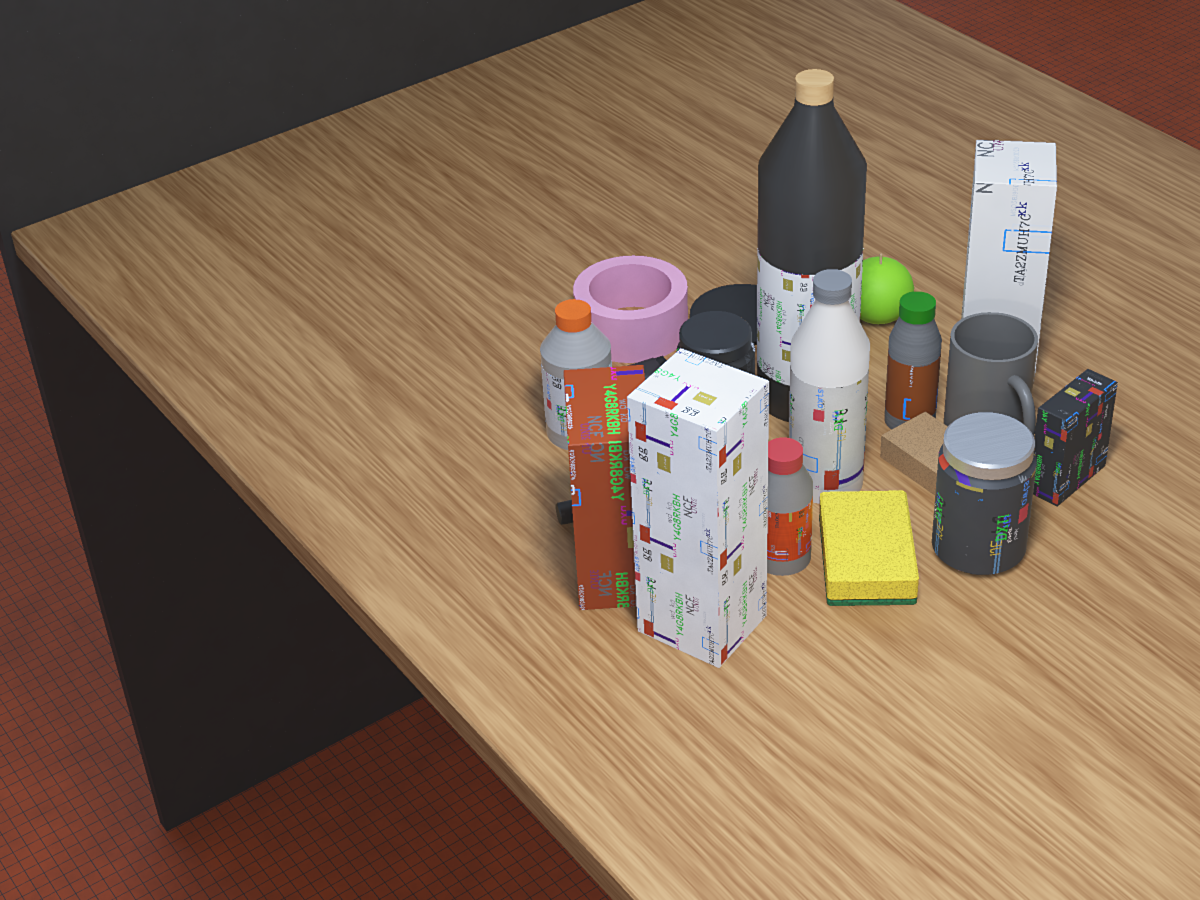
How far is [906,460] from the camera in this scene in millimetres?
1630

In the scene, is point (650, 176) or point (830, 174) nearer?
point (830, 174)

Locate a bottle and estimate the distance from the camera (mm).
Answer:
(830, 387), 1541 mm

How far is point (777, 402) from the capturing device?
1.698 m

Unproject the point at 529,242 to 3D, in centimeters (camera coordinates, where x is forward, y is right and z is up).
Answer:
(195.0, -7.0, 20.7)

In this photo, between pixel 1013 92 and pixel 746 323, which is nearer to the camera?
pixel 746 323

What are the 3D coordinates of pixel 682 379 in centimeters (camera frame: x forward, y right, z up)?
(137.8, 5.8, 5.0)

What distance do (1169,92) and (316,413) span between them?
2.756 m

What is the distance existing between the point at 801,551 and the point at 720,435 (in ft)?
0.766

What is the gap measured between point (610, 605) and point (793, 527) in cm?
15.5

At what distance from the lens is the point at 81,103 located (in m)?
1.985

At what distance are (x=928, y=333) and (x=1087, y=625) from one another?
0.284m

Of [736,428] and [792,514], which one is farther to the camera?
[792,514]

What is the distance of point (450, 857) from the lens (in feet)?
8.287

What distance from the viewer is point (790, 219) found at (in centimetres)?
157.6

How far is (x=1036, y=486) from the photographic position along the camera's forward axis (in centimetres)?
160.5

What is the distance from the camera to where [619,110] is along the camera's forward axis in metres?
2.152

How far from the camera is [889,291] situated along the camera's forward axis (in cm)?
177.3
